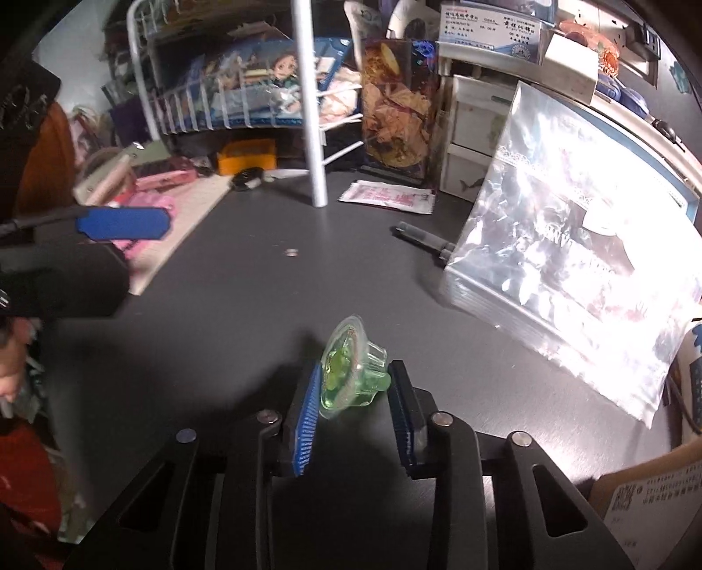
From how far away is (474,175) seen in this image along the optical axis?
0.716 ft

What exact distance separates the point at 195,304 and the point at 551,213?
255 millimetres

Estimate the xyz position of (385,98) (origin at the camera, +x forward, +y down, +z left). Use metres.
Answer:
(0.212, -0.198, -0.035)

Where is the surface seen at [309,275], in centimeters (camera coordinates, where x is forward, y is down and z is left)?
(18.7, -1.6, 2.9)

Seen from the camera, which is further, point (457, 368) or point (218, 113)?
point (218, 113)

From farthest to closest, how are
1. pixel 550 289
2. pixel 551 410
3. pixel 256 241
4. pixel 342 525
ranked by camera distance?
1. pixel 256 241
2. pixel 550 289
3. pixel 551 410
4. pixel 342 525

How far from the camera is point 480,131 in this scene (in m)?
0.18

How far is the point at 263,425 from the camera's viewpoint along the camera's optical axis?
0.07m

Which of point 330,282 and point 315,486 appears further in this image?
point 330,282

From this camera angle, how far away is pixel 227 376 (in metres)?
0.14

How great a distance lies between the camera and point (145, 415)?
0.12m

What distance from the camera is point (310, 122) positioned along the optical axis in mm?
175

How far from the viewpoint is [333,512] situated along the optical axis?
96 millimetres

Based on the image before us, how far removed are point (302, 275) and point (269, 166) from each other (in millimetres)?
192

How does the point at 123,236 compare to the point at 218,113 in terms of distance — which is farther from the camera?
the point at 218,113

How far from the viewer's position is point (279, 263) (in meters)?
0.20

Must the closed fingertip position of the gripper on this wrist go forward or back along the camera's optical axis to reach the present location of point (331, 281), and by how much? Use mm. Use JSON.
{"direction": "forward", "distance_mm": 54}

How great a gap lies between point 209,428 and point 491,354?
16.7cm

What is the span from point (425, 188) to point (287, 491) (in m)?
0.28

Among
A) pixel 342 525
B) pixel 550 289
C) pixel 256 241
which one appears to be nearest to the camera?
pixel 342 525

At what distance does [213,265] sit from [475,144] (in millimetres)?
251

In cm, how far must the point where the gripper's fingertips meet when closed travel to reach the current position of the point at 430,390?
4.3

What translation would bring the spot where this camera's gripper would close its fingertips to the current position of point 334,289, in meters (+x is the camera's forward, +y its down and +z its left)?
(0.049, -0.043, 0.011)

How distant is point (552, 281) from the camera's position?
0.453 feet

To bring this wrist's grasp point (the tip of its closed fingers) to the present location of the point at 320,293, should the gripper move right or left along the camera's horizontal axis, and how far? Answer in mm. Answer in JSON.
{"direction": "left", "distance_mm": 21}

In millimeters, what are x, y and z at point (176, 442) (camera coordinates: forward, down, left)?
(62, 44, 53)

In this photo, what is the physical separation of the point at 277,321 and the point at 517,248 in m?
0.16
